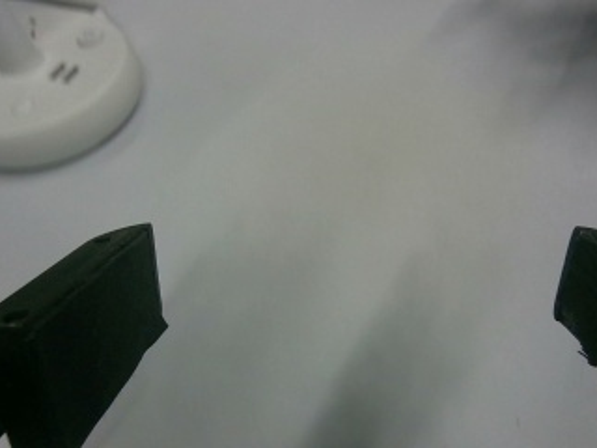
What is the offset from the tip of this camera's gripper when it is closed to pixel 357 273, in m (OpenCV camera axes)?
(0.013, 0.016, 0.083)

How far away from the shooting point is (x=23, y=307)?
2.46 inches

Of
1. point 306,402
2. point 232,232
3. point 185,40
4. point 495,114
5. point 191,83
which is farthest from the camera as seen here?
point 185,40

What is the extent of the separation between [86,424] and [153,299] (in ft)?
0.08

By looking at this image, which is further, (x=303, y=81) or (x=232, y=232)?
(x=303, y=81)

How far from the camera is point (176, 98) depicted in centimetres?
26.6

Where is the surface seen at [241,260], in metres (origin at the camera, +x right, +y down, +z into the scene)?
(-0.028, 0.018, 0.201)

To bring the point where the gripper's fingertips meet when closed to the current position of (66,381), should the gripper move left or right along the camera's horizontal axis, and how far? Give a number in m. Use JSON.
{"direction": "left", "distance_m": 0.052}

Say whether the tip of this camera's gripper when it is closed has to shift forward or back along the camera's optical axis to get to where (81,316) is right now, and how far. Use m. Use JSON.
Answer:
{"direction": "back", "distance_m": 0.045}

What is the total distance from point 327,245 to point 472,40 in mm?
204

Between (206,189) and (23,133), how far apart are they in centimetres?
9.5

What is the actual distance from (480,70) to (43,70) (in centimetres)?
27.3

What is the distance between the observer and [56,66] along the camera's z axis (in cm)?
23.7

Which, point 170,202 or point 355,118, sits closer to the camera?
point 170,202

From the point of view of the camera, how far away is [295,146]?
0.788 ft

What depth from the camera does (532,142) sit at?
23.6cm

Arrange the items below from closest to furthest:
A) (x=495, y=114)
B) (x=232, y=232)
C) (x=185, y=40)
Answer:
(x=232, y=232)
(x=495, y=114)
(x=185, y=40)

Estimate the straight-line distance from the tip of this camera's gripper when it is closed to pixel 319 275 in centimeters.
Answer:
8.5

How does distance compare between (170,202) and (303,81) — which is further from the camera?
(303,81)

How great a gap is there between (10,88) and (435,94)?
24.9 centimetres

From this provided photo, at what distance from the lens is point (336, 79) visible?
0.891 ft

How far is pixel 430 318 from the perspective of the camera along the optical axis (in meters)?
0.18

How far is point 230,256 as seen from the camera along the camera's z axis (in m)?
0.20

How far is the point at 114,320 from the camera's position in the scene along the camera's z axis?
7.5 cm

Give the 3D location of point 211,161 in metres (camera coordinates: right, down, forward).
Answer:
(-0.050, -0.036, 0.236)

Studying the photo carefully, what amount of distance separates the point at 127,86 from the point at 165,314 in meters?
0.14

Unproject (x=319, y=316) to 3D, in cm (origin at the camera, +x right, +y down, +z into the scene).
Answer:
(1.0, 4.2, 18.5)
